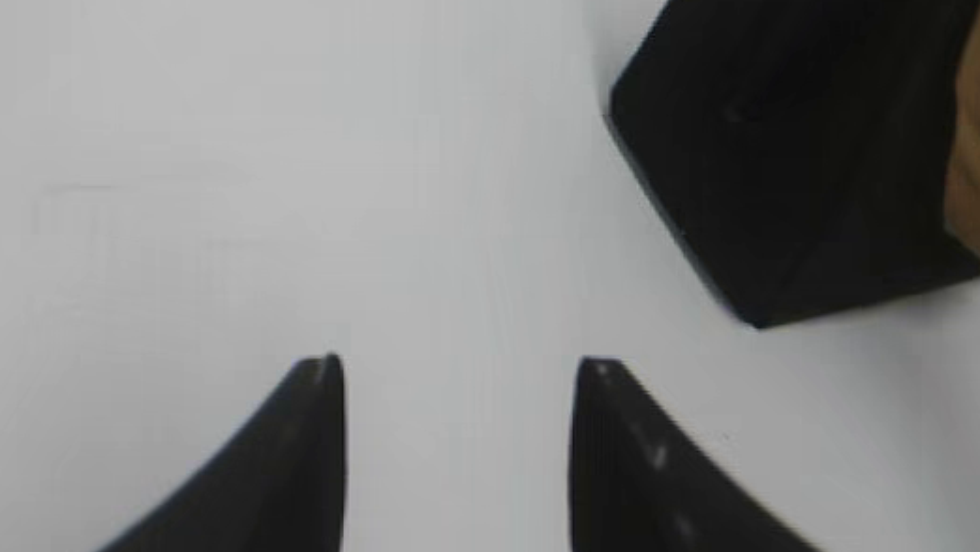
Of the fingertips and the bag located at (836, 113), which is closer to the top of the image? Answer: The bag located at (836, 113) is closer to the top edge than the fingertips.
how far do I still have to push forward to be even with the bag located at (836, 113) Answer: About 8.8 inches along the axis.
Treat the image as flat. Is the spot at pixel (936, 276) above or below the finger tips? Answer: In the image, the spot at pixel (936, 276) is above the finger tips.
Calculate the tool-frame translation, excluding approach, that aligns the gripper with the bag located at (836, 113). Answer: The gripper should go 5.4 inches right and 0.9 inches down.
